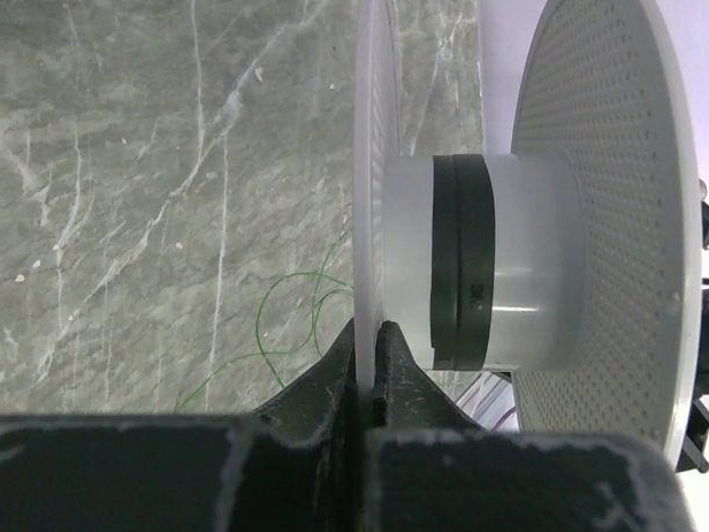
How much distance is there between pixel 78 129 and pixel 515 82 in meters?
0.527

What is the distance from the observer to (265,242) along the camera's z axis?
40.7 cm

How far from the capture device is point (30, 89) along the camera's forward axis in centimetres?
27.8

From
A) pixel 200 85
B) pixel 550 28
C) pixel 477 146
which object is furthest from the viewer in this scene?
pixel 477 146

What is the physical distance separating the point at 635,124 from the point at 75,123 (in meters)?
0.293

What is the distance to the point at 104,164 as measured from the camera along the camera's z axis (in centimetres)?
31.0

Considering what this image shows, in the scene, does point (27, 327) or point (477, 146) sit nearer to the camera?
point (27, 327)

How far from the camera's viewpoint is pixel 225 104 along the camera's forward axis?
0.363 metres

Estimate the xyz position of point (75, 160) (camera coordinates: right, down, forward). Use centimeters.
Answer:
(-16.0, -6.0, 29.9)

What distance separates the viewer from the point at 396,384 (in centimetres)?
9.3

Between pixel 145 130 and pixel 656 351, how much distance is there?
314 mm

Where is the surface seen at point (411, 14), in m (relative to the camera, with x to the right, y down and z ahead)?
(0.058, -0.254, 0.500)

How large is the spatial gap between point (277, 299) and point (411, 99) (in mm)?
256

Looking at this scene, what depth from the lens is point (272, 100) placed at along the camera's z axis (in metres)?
0.392

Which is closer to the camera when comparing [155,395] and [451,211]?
[451,211]

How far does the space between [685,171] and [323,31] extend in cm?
37.6

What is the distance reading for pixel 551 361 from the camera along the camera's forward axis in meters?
0.158

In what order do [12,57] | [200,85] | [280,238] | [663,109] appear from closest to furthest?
[663,109]
[12,57]
[200,85]
[280,238]

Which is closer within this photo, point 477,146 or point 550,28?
point 550,28

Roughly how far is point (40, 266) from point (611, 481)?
1.071 ft

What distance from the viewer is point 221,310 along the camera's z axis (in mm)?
386

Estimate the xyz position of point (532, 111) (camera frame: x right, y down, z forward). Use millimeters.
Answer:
(71, -62, 193)

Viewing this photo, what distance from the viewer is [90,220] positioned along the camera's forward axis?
0.309 meters
